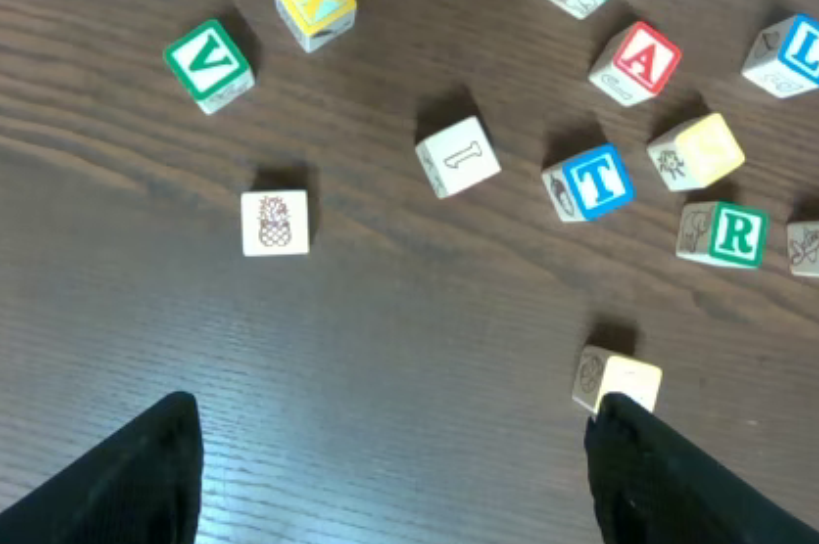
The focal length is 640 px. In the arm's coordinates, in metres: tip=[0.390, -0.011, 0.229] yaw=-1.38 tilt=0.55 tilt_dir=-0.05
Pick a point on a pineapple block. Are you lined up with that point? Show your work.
Pineapple block: pixel (275, 208)
Where the gripper would land: (322, 305)
Offset right in the image ≈ -0.024 m
Offset up in the image ≈ 0.047 m
Image right, in the arm's axes = (cos(yaw), sin(yaw)) = (cos(-1.38), sin(-1.38)) = (0.190, -0.982)
Image up, in the arm's axes = (-sin(yaw), cos(yaw)) = (0.982, 0.190)
Move = offset right * image right + offset up * image up = -0.024 * (0.190, -0.982) + 0.047 * (0.982, 0.190) = (0.042, 0.032) m
Target = tip + move = (0.390, -0.011) + (0.042, 0.032) = (0.432, 0.021) m
Distance to move = sqrt(0.042^2 + 0.032^2) = 0.053 m
Lined up (within 0.02 m)? 0.053 >= 0.02, so no
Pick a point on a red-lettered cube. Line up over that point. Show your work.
Red-lettered cube: pixel (635, 65)
Where the gripper would land: (322, 305)
Offset right in the image ≈ 0.155 m
Offset up in the image ≈ 0.124 m
Image right, in the arm's axes = (cos(yaw), sin(yaw)) = (cos(-1.38), sin(-1.38)) = (0.190, -0.982)
Image up, in the arm's axes = (-sin(yaw), cos(yaw)) = (0.982, 0.190)
Move = offset right * image right + offset up * image up = 0.155 * (0.190, -0.982) + 0.124 * (0.982, 0.190) = (0.151, -0.129) m
Target = tip + move = (0.390, -0.011) + (0.151, -0.129) = (0.541, -0.140) m
Distance to move = sqrt(0.151^2 + (-0.129)^2) = 0.199 m
Lined up to begin with (within 0.02 m)? 0.199 >= 0.02, so no
